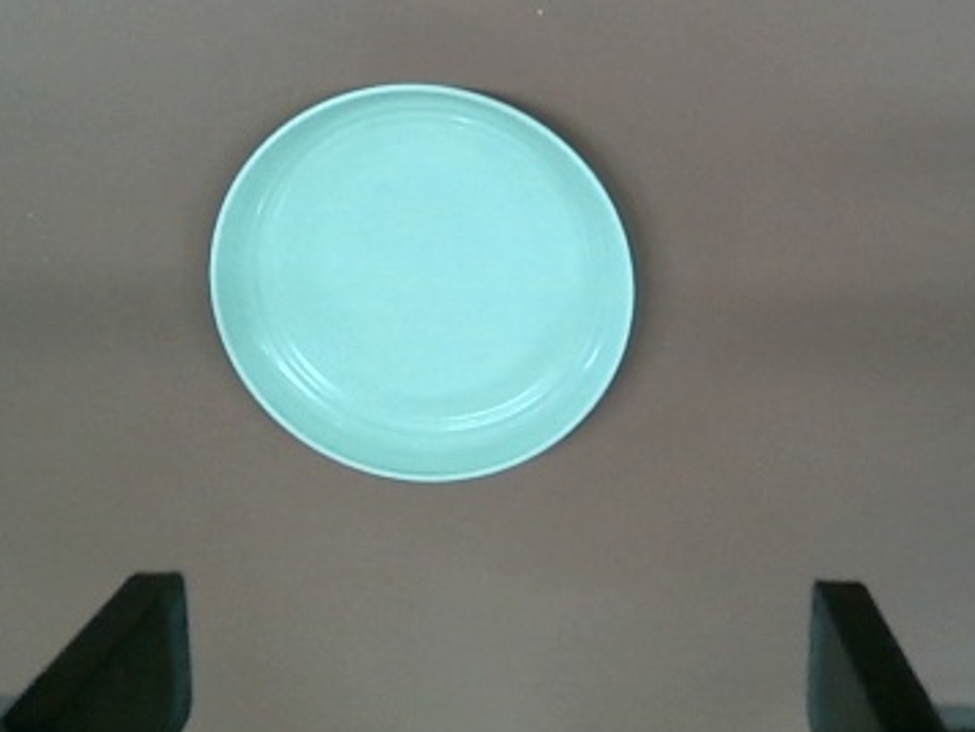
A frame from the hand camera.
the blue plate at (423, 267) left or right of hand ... left
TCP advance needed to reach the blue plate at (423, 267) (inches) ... 13.9
